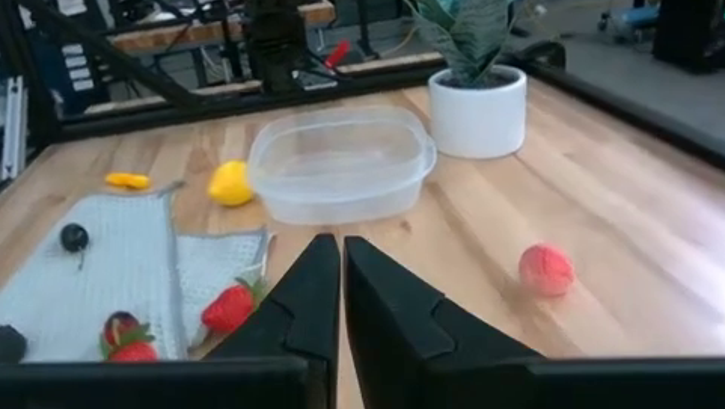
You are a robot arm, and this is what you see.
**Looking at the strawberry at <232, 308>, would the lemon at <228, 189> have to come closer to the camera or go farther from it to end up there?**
closer

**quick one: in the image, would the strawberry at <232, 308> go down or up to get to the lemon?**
up

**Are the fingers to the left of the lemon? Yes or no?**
No

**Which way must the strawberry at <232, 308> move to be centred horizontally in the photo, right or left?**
right

